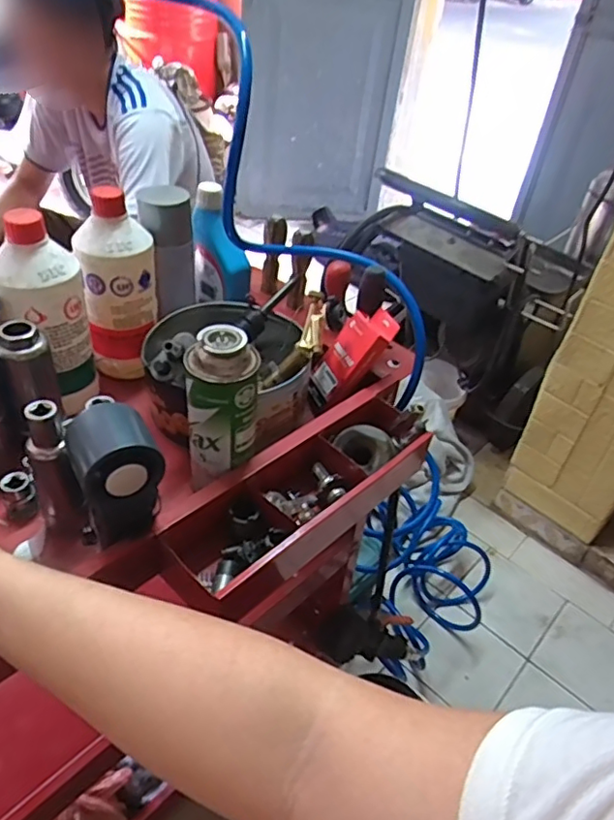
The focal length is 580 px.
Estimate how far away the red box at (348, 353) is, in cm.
69.8
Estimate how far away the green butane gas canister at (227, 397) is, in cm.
55.1
